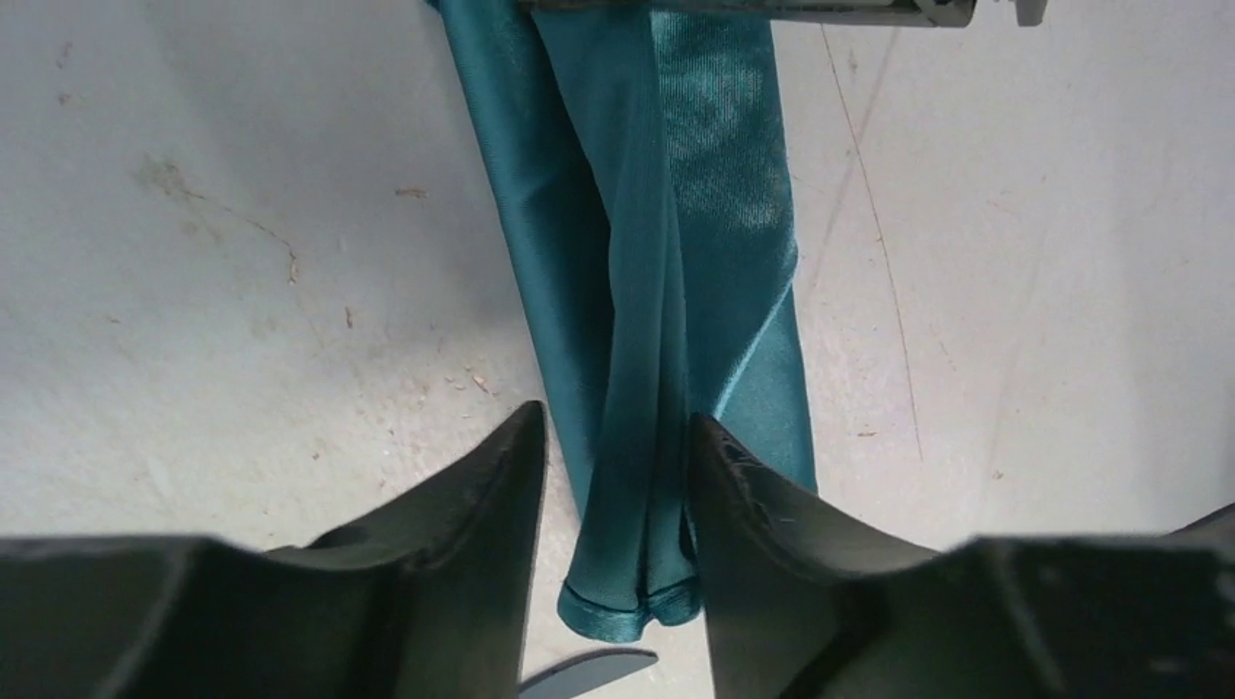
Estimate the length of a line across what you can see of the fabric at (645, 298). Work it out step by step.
Actual size ≈ 7.5 cm
Edges: (529, 322), (793, 269)
Size in pixels = √((793 − 529)² + (322 − 269)²) = 269 px
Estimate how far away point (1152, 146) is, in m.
0.204
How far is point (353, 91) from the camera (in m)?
0.152
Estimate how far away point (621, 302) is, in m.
0.131
